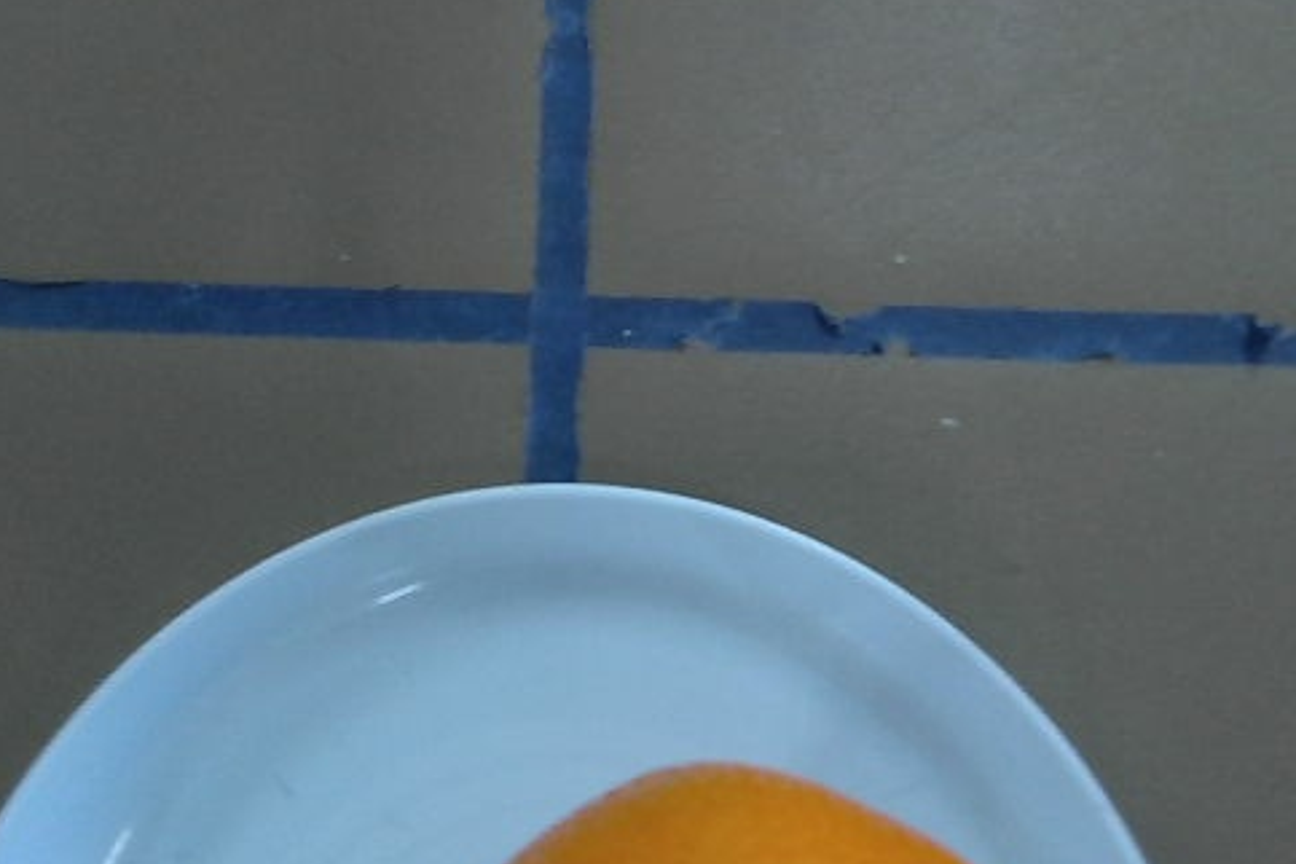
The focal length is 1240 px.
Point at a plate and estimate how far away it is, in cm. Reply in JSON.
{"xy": [264, 825], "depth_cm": 20.1}
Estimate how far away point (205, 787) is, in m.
0.200
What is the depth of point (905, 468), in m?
0.220
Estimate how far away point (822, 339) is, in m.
0.226
